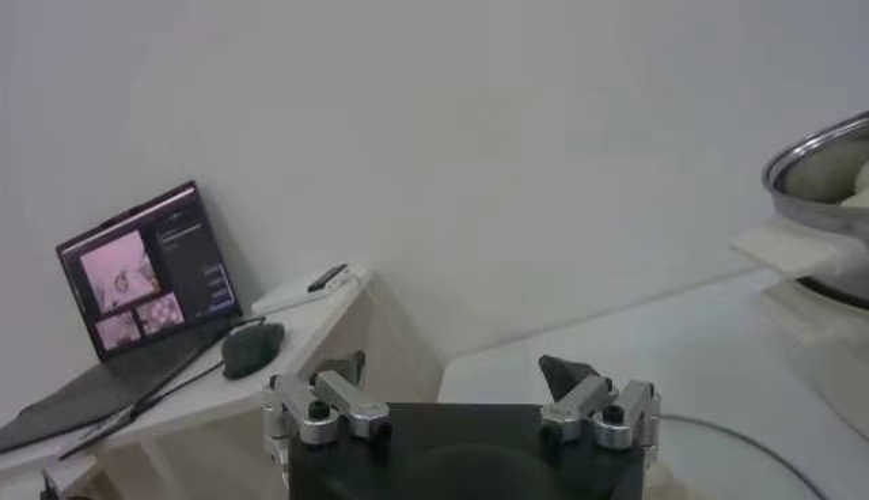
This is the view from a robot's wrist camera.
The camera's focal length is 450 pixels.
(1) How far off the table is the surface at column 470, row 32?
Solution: 0.460 metres
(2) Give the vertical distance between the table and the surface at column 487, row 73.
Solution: 0.400 metres
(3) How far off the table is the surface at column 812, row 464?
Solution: 0.000 metres
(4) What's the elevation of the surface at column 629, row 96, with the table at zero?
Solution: 0.291 metres
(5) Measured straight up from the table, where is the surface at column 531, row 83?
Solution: 0.362 metres
